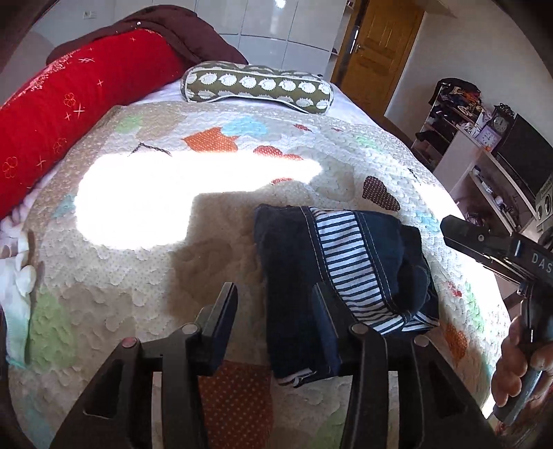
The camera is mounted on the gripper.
(1) depth from camera for the spot at pixel <246, 78>
Answer in inches. Answer in JSON.
Solution: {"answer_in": 16.8}
(2) depth from camera for the spot at pixel <333, 78>
Answer in inches. Answer in JSON.
Solution: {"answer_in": 81.7}
(3) depth from camera for the spot at pixel <242, 330>
Answer in inches. Answer in JSON.
Solution: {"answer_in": 6.2}
(4) depth from camera for the spot at pixel <433, 197>
Answer in inches. Answer in JSON.
Solution: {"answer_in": 13.9}
(5) depth from camera for the spot at pixel <385, 345>
Answer in inches. Answer in JSON.
Solution: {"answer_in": 2.5}
(6) depth from camera for the spot at pixel <233, 403>
Answer in inches. Answer in JSON.
Solution: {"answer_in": 4.6}
(7) From where this photo was taken, how far away is the spot at pixel <183, 203>, in inches? Answer in JSON.
Solution: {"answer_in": 9.0}
